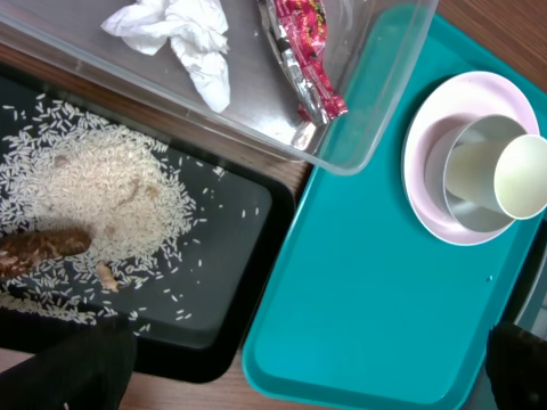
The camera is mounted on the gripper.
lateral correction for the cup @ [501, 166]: right
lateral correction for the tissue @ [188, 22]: left
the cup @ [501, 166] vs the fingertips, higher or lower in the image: higher
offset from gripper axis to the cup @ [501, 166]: right 16.3 cm, then down 3.7 cm
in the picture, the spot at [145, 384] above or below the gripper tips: below
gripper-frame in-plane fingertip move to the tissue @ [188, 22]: left 8.3 cm, then up 7.4 cm
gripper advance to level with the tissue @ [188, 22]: 20.4 cm
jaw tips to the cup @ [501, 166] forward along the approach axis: 22.9 cm
